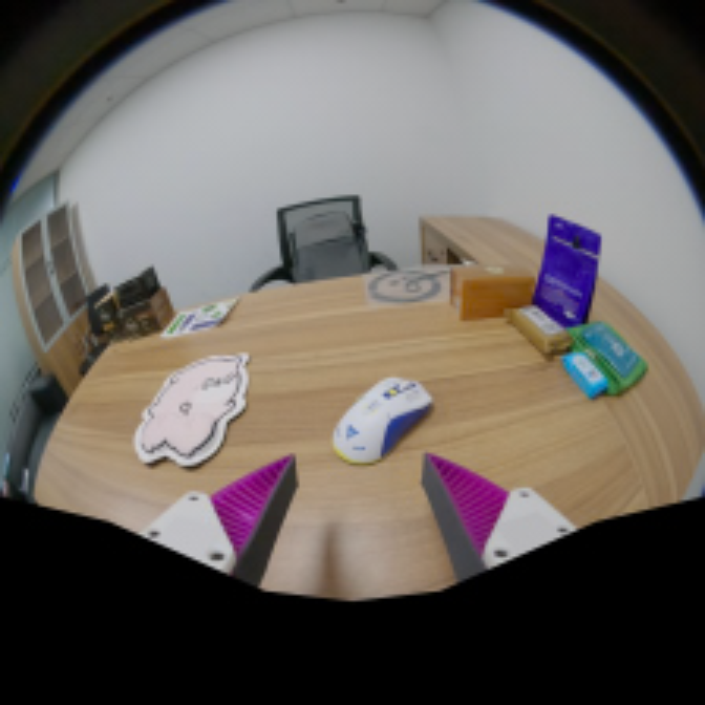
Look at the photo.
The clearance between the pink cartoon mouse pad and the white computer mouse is 14.4 centimeters.
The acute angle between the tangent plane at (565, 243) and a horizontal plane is 79 degrees.
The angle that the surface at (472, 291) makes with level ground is 85 degrees.
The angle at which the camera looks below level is 36 degrees.
